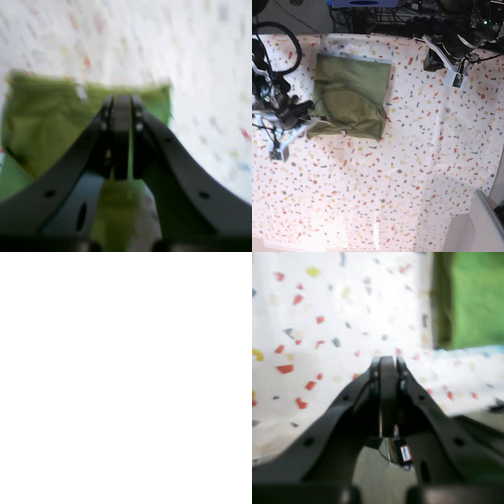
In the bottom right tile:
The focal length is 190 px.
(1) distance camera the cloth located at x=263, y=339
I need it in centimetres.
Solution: Somewhere near 18.1 centimetres.
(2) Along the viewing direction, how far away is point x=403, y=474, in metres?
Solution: Roughly 1.038 metres from the viewpoint.
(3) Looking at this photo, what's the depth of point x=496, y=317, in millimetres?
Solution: Around 208 millimetres.
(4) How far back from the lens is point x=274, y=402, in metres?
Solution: Roughly 0.185 metres.
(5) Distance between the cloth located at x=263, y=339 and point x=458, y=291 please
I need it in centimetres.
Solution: About 20.0 centimetres apart.
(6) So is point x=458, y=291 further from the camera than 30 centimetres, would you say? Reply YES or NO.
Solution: NO
